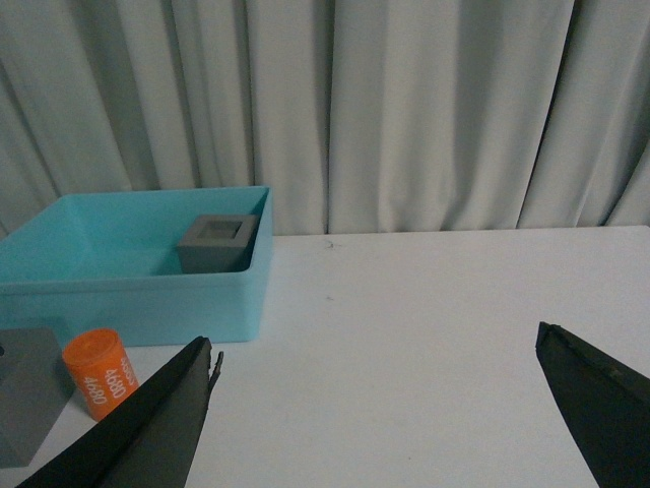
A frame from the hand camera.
Which horizontal and vertical shift centers the end effector on the orange cylinder at pixel (95, 360)?
(A) 208 mm right; 188 mm up (B) 208 mm left; 188 mm down (C) 208 mm right; 188 mm down (D) 208 mm left; 188 mm up
(B)
If we only count the gripper's forward direction, how far is the orange cylinder at pixel (95, 360) from the fingertips?
(A) 177 mm (B) 44 mm (C) 88 mm
(A)
